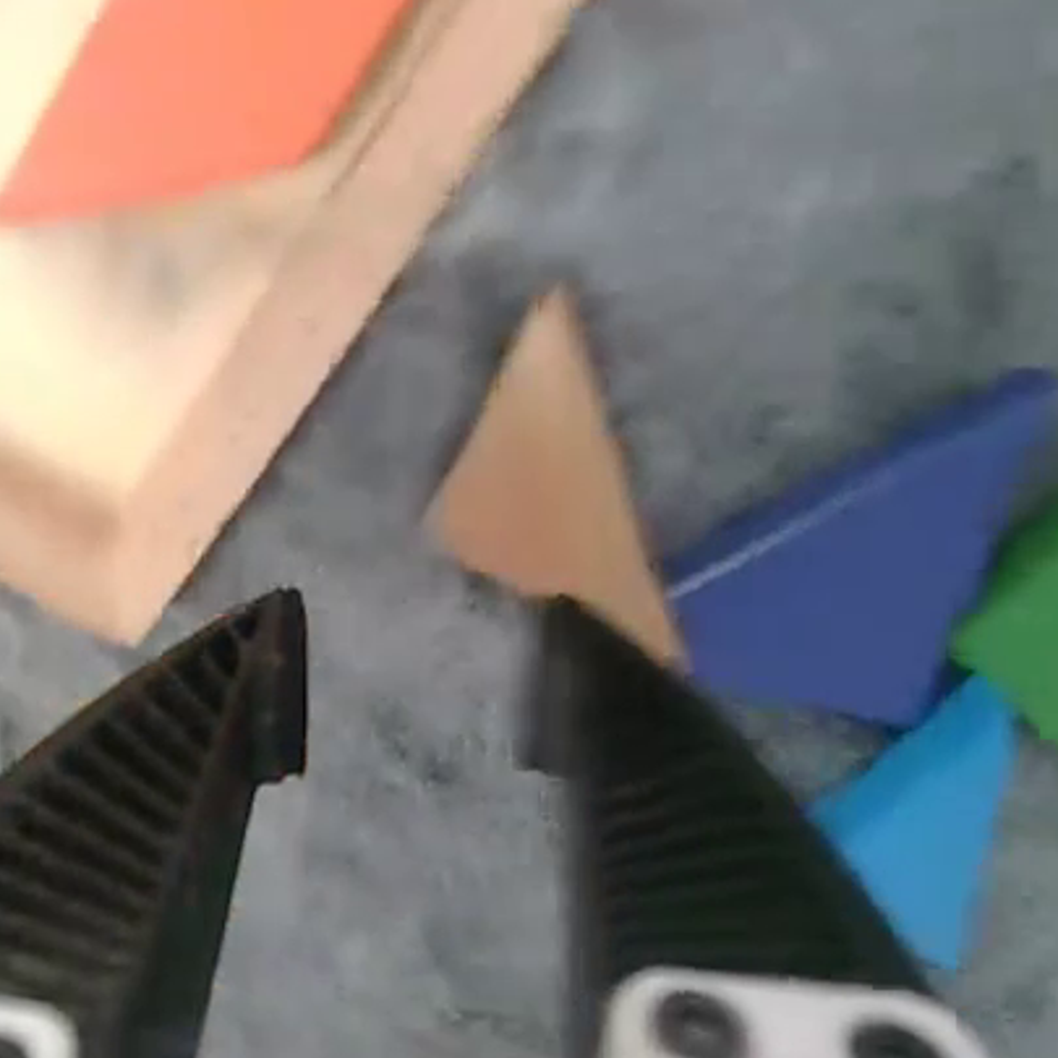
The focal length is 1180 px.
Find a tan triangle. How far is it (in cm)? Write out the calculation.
Location: (544, 489)
Endpoints: (435, 532), (625, 474)
Size in pixels = √((625 − 435)² + (532 − 474)²) = 199 px
Real size ≈ 2.4 cm
Distance from the camera = focal length × real size ÷ size in pixels = 1180 × 2.4 ÷ 199 = 14.2 cm
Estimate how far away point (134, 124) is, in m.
0.12
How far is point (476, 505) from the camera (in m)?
0.14
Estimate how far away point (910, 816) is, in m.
0.15
